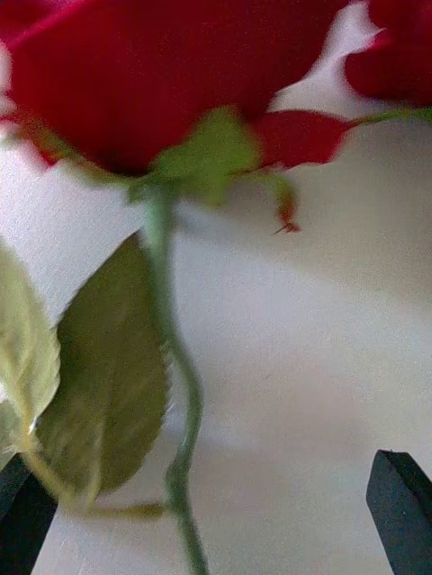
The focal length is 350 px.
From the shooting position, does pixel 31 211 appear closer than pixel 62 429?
No

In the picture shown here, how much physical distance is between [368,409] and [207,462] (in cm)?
5.7

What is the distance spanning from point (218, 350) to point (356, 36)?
128 millimetres

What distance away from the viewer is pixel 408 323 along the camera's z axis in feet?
0.405

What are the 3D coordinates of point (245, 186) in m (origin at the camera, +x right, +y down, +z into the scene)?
(0.011, -0.035, 0.121)

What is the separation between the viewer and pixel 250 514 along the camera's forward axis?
0.367 ft

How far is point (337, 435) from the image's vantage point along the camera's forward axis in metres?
0.117

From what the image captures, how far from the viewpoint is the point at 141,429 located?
0.088 m

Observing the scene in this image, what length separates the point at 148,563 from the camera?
0.351 feet

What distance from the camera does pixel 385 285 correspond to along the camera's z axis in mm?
124

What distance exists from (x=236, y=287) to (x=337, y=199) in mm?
49

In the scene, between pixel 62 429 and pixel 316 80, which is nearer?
pixel 62 429

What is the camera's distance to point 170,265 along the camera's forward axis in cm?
11.6

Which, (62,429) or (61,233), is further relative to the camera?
(61,233)

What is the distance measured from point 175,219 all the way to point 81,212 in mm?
31

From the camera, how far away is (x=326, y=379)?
0.389 ft

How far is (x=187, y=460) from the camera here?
0.111m

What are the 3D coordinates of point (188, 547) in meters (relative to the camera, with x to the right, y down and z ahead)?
(-0.008, 0.080, 0.107)

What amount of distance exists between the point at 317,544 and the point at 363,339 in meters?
0.069

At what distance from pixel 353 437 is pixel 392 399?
0.019 meters

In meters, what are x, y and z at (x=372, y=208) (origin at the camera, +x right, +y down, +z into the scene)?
(0.057, -0.028, 0.126)
